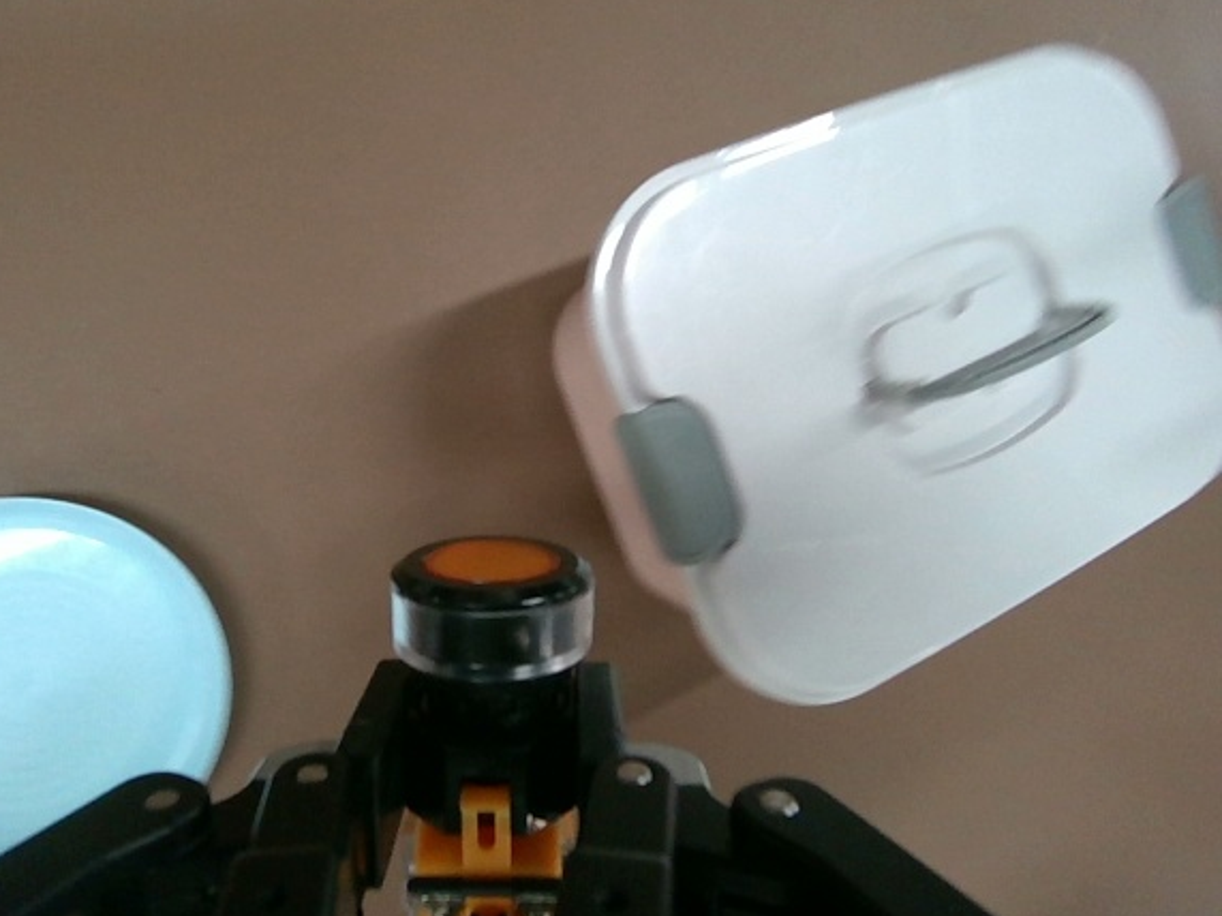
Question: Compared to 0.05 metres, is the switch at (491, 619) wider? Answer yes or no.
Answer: No

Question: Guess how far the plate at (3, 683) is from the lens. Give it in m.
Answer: 0.382 metres.

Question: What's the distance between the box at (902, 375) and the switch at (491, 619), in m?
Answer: Roughly 0.288 metres.

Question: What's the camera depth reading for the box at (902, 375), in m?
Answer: Close to 0.360 metres.

